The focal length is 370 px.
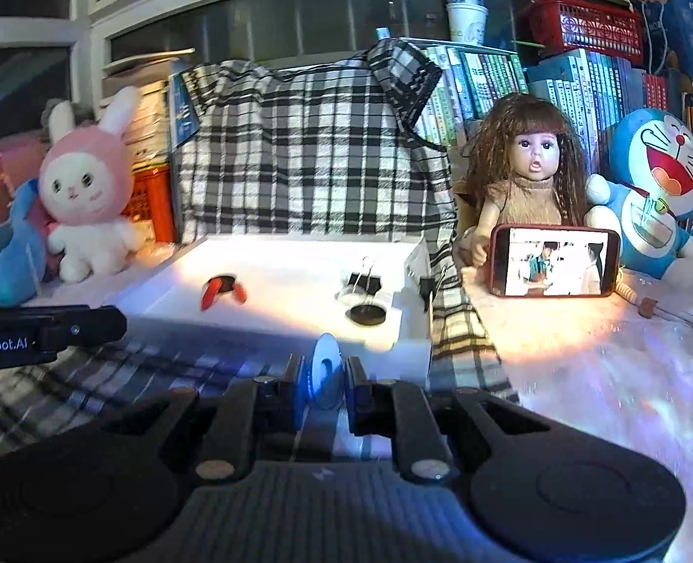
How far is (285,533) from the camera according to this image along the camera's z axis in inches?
1.66

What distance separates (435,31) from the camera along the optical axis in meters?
0.657

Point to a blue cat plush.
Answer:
(650, 192)

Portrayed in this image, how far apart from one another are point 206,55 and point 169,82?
0.362 meters

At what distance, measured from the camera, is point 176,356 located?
0.291m

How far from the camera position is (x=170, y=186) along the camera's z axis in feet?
1.851

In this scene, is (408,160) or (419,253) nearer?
(419,253)

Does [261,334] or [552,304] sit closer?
[261,334]

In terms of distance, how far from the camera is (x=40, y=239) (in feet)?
1.395

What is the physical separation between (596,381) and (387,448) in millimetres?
180

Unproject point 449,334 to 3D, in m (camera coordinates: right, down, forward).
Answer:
(0.089, 0.046, 0.309)

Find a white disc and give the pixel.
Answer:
[326,371]

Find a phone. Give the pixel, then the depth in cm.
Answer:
(553,262), 36.5 cm

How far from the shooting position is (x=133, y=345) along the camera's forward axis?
0.306m

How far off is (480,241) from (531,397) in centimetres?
21.6

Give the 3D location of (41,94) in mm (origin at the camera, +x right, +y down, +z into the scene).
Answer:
(-719, -448, 566)

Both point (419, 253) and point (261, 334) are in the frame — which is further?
point (419, 253)

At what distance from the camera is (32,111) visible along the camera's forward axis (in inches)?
21.74

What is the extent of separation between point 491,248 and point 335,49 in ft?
2.006

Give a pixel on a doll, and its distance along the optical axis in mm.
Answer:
(531, 173), 391 mm

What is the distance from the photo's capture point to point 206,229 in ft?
1.676

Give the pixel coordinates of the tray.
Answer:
[279, 329]
